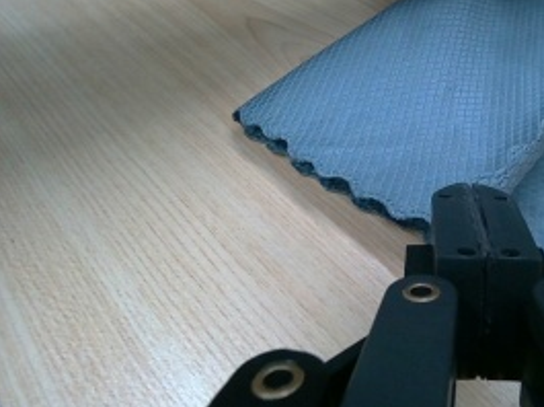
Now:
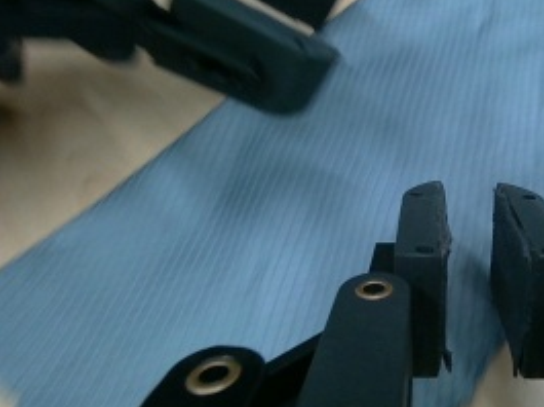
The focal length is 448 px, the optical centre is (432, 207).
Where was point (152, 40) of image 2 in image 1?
moved
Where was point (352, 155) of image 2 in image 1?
[507, 46]
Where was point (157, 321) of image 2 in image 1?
[389, 137]
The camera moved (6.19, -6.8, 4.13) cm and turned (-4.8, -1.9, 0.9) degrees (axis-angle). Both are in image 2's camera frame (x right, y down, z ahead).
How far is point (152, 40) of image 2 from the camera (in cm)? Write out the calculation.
Same point in image 1: it moved, so can't triangulate
Estimated depth ≈ 9.9 cm
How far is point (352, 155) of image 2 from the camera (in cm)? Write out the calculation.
Same point in image 1: (507, 46)
Lens distortion: small
Corrected for the turn = (507, 46) rotated by (4.8, 1.9, -0.9) degrees = (522, 0)
Disparity in x = 522 − 352 = 170 px
Pixels from centre = 522 − 432 = 90 px
Depth = (focal length × move right − pixels from centre × move ahead) ÷ disparity = (448 × 6.19 − 90 × 4.13) ÷ 170 = (2773.12 − 371.7) ÷ 170 = 2401.42 ÷ 170 = 14.1 cm
